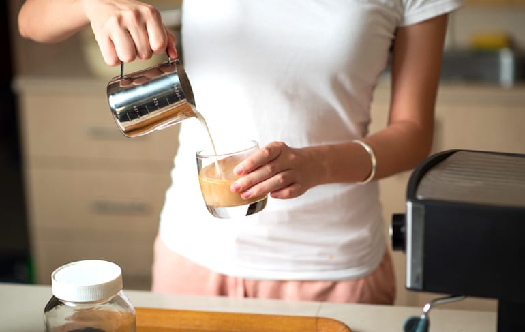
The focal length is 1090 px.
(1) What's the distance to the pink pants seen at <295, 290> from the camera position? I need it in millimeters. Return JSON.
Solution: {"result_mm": 1444}
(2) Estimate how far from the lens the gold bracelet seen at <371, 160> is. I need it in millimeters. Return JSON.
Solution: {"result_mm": 1387}
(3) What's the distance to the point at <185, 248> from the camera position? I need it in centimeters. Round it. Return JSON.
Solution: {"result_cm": 146}
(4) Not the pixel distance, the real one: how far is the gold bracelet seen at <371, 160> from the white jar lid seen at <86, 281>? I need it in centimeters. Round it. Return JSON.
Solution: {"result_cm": 42}
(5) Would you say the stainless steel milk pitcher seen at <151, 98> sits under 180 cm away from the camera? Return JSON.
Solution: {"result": true}
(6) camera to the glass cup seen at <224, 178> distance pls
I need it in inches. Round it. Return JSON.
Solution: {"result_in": 48}
